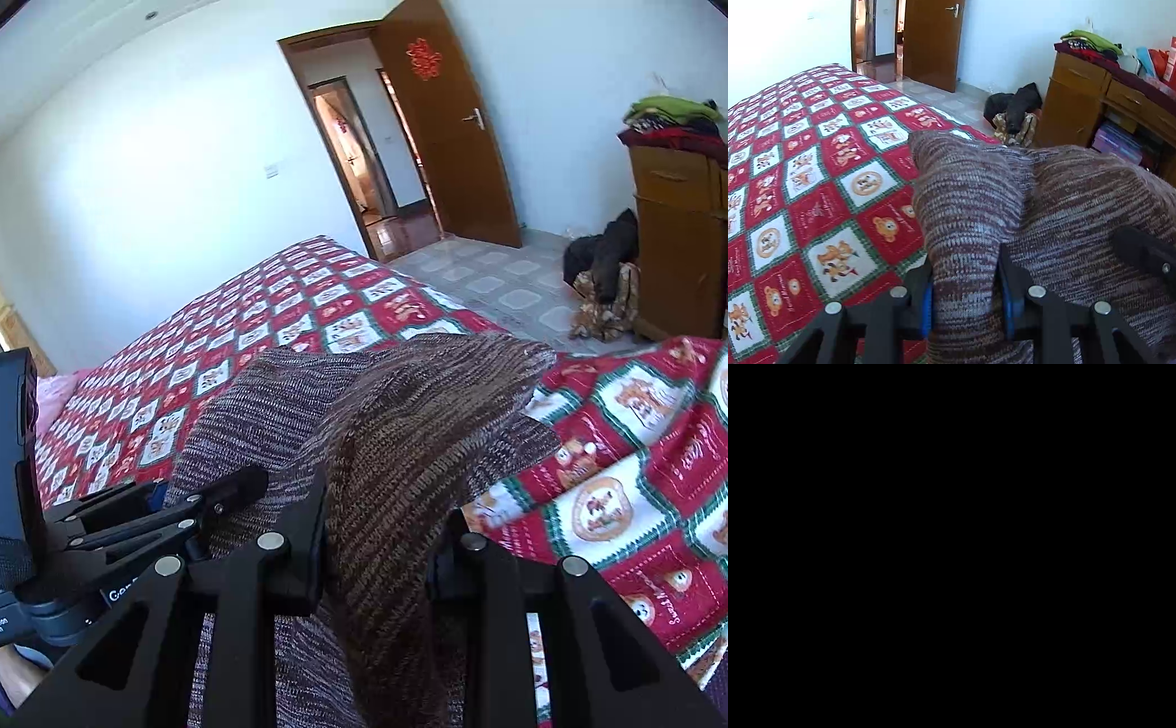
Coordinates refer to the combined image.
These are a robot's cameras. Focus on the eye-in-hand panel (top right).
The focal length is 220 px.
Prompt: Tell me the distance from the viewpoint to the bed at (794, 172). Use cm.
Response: 34.7

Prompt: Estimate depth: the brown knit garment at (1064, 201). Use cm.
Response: 15.0

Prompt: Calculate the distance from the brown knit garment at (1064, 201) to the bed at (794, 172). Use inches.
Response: 17.2

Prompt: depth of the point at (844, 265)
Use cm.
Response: 23.5

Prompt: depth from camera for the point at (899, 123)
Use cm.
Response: 48.6

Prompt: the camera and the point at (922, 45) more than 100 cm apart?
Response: Yes

